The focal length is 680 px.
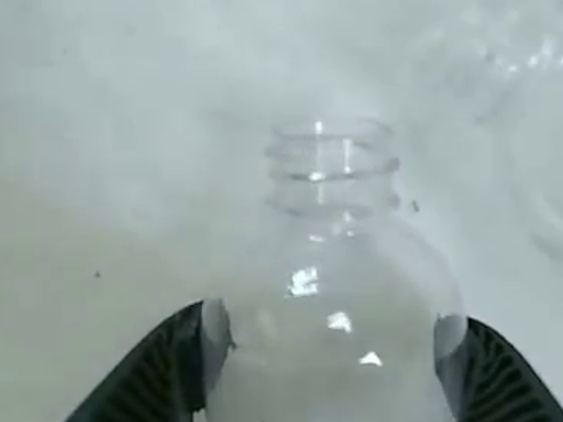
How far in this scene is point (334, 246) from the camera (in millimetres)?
121

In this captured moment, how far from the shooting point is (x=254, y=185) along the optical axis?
0.126 meters

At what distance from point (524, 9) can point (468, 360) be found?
2.39 inches

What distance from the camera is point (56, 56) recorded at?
0.412ft

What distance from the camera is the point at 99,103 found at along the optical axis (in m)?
0.126

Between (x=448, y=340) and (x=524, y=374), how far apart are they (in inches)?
0.62

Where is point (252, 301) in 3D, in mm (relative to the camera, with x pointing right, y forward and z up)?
(-5, 123, -16)

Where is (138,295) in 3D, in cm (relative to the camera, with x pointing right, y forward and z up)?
(-2.7, 13.3, -1.6)

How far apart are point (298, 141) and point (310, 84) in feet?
0.033

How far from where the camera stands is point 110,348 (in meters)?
0.136

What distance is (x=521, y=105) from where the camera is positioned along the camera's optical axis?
118 millimetres

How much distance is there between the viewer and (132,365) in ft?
0.365

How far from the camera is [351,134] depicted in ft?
0.396

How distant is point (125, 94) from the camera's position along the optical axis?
0.412 feet

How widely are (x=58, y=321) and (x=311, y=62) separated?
6.9cm

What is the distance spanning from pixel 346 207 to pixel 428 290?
0.021 meters

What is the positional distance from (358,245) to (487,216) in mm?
25

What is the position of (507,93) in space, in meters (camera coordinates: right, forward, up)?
(0.039, 0.118, 0.021)
